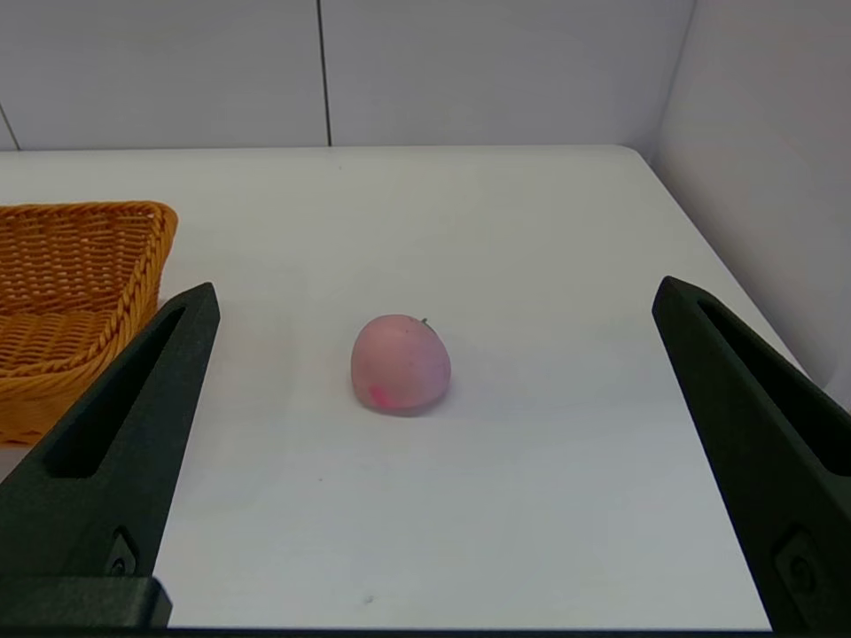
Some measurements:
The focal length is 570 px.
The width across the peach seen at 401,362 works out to 2.4 in.
